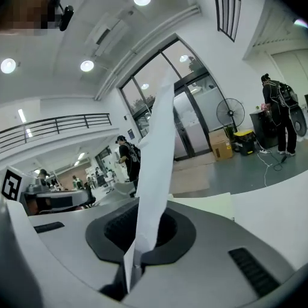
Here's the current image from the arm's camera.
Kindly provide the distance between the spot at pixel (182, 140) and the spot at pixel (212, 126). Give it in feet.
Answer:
3.7
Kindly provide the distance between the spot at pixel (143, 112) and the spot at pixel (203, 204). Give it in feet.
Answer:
13.3
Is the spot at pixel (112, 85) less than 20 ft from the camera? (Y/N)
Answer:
Y
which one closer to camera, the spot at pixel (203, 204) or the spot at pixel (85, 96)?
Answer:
spot at pixel (203, 204)
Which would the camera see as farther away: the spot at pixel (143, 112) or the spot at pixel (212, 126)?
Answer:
spot at pixel (143, 112)
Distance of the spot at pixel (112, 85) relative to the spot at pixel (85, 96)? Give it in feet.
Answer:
5.0
